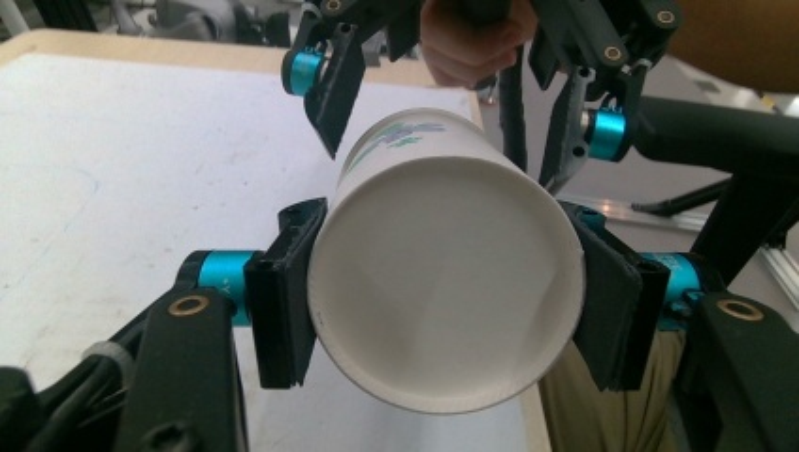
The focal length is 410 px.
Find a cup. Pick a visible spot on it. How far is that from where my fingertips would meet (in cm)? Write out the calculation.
Where the fingertips would meet: at (434, 253), depth ≈ 11.4 cm
Cup: at (447, 270), depth ≈ 8.0 cm
Ahead = object depth - fingertip depth = 8.0 - 11.4 = -3.4 cm
Right of the fingertips ≈ 0.0 cm
Down from the fingertips ≈ 0.1 cm
Straight-line distance = √(ahead² + right² + down²) = √((-3.4)² + 0.0² + 0.1²) = 3.4 cm
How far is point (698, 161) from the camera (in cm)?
32.1
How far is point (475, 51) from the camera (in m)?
0.19
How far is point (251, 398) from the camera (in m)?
0.21
